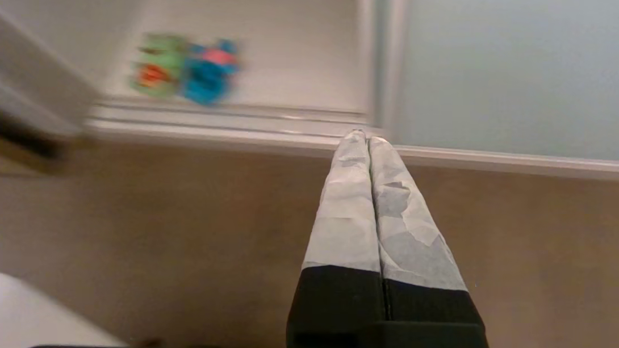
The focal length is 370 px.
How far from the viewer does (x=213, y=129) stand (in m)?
0.996

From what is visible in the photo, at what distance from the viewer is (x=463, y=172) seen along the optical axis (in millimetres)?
968

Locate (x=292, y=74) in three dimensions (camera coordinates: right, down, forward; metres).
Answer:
(-0.047, -0.277, 1.007)

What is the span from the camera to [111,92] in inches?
41.94

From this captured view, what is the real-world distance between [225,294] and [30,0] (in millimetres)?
792

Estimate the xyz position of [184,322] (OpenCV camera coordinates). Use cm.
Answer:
(-29.9, 35.6, 89.4)

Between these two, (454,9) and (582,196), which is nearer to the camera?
(454,9)

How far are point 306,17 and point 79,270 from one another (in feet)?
3.049

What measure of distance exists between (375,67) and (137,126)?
707mm

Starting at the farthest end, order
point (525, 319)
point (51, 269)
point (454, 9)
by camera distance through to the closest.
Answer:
point (51, 269), point (525, 319), point (454, 9)

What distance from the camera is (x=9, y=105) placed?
3.015ft

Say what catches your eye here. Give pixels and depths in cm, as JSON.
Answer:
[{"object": "pale grey-green sliding wardrobe door", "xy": [539, 56], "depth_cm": 53.9}, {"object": "green frog plush", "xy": [156, 65], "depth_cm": 98.5}]

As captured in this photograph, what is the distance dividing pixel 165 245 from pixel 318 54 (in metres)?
0.660

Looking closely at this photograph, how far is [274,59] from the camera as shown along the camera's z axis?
102.9 centimetres

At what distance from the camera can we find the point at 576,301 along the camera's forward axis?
817mm

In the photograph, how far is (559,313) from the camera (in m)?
0.813

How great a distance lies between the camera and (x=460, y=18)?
487 millimetres

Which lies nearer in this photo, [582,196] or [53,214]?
[582,196]
